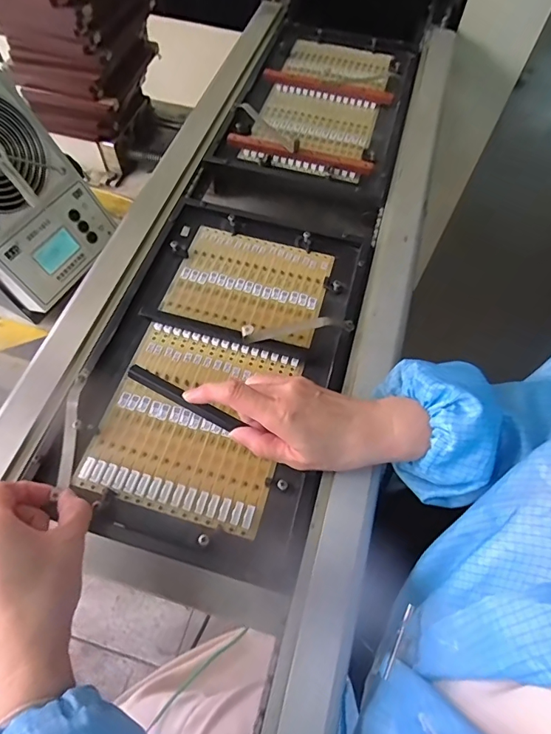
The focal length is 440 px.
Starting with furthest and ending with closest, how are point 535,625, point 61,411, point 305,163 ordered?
point 305,163, point 61,411, point 535,625

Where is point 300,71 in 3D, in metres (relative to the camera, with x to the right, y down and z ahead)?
(0.038, -0.446, 0.656)

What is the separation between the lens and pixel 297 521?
0.353m

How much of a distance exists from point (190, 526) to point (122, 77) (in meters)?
0.666

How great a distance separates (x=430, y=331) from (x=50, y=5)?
183.8 cm

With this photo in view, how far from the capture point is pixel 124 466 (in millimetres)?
370

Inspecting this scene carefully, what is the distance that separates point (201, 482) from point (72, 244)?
355 millimetres

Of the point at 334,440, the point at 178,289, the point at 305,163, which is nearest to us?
the point at 334,440

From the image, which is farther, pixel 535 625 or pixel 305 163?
pixel 305 163

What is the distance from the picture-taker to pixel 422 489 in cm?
35.2

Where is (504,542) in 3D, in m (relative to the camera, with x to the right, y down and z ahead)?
(0.136, 0.104, 0.258)

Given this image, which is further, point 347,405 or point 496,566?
point 347,405

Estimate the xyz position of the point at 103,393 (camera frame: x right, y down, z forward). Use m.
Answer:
(-0.158, 0.024, 0.398)

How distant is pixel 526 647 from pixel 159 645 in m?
0.947

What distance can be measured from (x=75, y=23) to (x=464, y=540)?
67.7 cm

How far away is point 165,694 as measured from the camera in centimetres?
54.7

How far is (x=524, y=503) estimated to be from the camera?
0.836 feet

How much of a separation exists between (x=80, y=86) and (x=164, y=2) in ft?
1.411

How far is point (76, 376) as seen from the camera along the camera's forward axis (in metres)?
0.395

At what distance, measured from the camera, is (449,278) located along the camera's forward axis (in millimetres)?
1905

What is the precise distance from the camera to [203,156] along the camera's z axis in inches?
21.73

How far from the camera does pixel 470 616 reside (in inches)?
9.52

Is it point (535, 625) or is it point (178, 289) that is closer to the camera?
point (535, 625)
